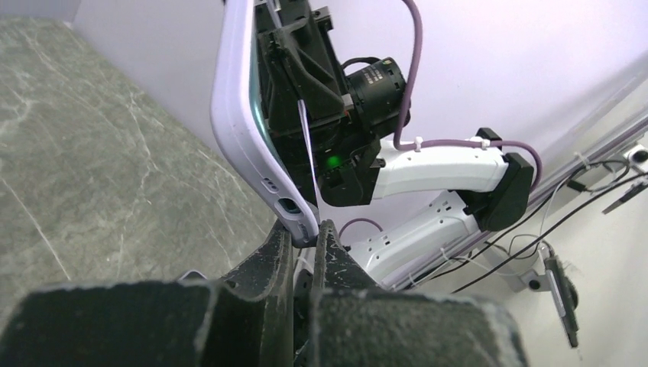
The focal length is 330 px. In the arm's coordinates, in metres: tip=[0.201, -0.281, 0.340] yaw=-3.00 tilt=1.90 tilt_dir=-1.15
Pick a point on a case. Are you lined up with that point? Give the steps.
Case: at (232, 115)
Spot straight below the gripper: below the picture
Error right in the picture ≈ -0.051 m
Error up in the picture ≈ -0.042 m (as if seen from straight overhead; perspective puts the point's pixel above the landing spot)
Picture right, in the arm's axes = (cos(yaw), sin(yaw)) = (cos(-3.00), sin(-3.00)) = (-0.990, -0.141)
Picture up, in the arm's axes = (-sin(yaw), cos(yaw)) = (0.141, -0.990)
Move = error right * picture right + error up * picture up = -0.051 * (-0.990, -0.141) + (-0.042) * (0.141, -0.990) = (0.045, 0.049) m
Target = tip + move = (0.201, -0.281) + (0.045, 0.049) = (0.246, -0.232) m
Distance to move = sqrt(0.045^2 + 0.049^2) = 0.067 m
Lined up (within 0.02 m)? 0.067 >= 0.02, so no
